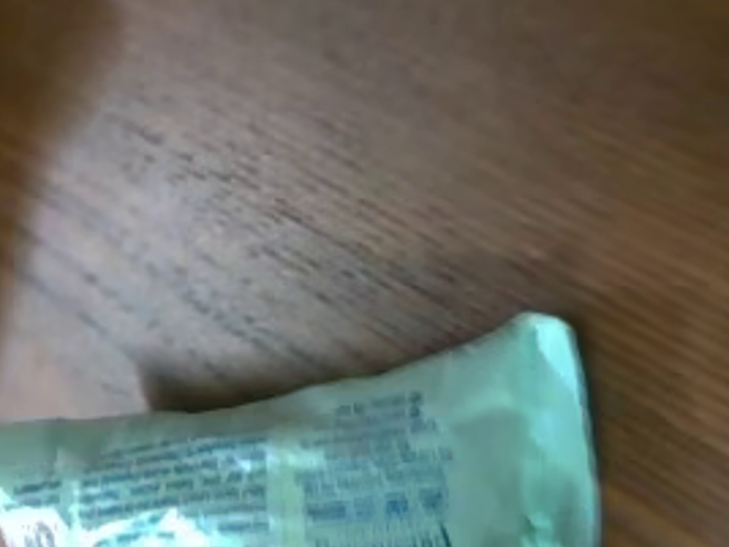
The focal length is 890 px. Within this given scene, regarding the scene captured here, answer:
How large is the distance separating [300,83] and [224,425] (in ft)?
0.185

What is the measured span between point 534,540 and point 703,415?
0.031 m

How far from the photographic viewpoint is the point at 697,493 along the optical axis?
0.388 feet

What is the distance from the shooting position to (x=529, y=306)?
0.129 meters

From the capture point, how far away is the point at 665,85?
10.8 centimetres

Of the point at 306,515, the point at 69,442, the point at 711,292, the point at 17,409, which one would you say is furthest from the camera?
the point at 17,409

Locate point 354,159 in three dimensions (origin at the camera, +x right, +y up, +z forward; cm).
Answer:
(-0.1, 1.8, 14.2)

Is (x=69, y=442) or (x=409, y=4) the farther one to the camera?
(x=69, y=442)

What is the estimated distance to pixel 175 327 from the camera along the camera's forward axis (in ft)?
0.587

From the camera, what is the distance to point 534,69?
11.9cm

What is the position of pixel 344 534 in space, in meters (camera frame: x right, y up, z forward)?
(-0.003, -0.039, 0.132)

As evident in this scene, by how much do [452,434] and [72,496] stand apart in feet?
0.229

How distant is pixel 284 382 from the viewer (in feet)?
0.539

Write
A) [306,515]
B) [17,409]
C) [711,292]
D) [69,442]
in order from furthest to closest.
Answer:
[17,409] > [69,442] > [306,515] > [711,292]

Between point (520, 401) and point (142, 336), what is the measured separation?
3.50 inches

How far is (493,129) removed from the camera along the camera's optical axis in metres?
0.125

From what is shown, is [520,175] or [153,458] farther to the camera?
[153,458]

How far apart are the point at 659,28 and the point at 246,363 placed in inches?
3.82

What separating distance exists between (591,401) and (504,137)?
1.58 inches

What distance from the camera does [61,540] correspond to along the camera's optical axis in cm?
16.0

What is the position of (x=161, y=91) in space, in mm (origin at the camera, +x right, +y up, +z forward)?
(-34, 31, 165)

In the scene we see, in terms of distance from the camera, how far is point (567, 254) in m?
0.123
